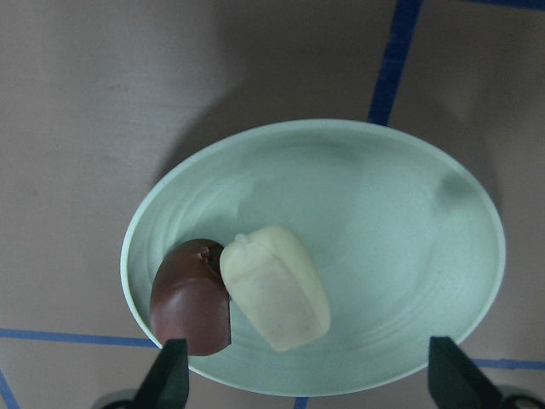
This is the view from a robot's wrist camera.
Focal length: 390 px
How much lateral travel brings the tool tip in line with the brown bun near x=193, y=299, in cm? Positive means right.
-5.3
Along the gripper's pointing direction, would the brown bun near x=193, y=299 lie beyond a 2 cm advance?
Yes.
